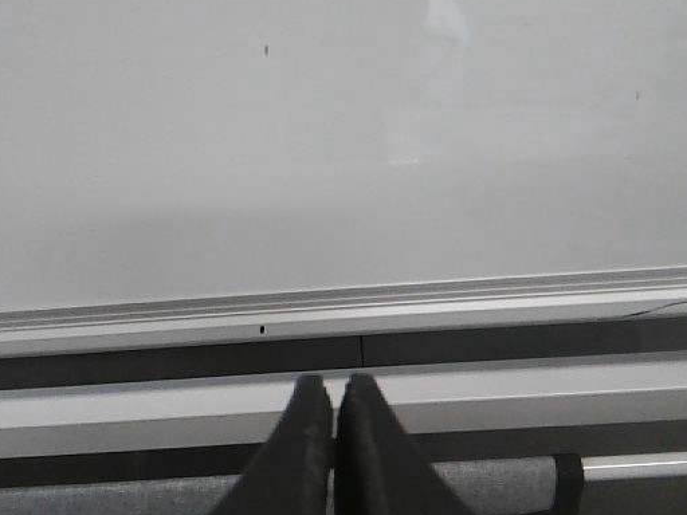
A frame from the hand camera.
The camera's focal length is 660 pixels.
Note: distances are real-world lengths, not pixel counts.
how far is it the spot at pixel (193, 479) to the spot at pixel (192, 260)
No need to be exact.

12 cm

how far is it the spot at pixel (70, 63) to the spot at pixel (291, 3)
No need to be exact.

6 cm

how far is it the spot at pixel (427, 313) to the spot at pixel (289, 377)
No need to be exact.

6 cm

